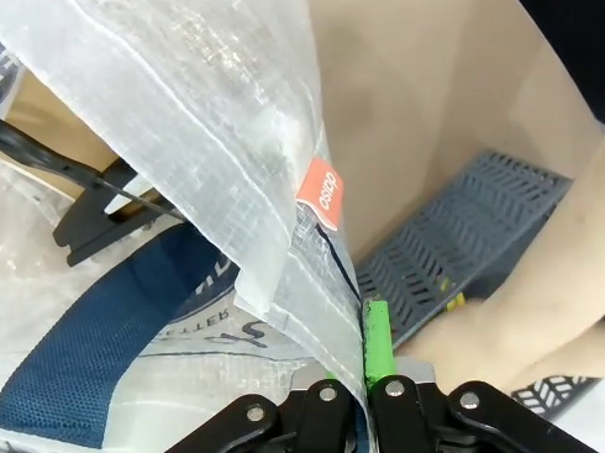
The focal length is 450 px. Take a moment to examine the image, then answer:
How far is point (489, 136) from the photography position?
1.231 ft

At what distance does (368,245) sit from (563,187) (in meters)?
0.187

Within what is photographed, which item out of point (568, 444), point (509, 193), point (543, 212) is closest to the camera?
point (568, 444)

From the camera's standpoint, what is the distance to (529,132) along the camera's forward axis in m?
0.378

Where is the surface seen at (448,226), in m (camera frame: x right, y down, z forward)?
(0.111, 0.000, 0.328)

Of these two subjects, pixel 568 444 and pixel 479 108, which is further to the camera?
pixel 479 108

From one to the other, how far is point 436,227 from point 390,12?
0.175 metres

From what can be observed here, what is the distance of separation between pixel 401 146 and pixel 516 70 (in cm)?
13.0

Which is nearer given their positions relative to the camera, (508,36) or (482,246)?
(482,246)

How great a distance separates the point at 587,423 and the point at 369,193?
0.589m

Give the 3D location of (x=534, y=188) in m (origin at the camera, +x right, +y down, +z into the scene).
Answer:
(0.156, -0.026, 0.274)

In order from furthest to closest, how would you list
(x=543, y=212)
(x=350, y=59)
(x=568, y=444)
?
(x=350, y=59), (x=543, y=212), (x=568, y=444)

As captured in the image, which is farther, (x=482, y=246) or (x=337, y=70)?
(x=337, y=70)

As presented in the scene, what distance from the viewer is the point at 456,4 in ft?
1.070

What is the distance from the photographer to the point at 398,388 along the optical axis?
3.97 inches

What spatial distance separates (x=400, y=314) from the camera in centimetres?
30.1

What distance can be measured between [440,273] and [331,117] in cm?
15.0

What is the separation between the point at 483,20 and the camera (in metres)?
0.333

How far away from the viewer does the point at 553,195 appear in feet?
0.828

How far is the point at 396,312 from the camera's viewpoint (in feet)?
1.003

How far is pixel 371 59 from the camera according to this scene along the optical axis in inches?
13.29

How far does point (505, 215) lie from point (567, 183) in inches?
1.89

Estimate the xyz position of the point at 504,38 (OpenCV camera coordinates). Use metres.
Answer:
(0.175, -0.165, 0.341)
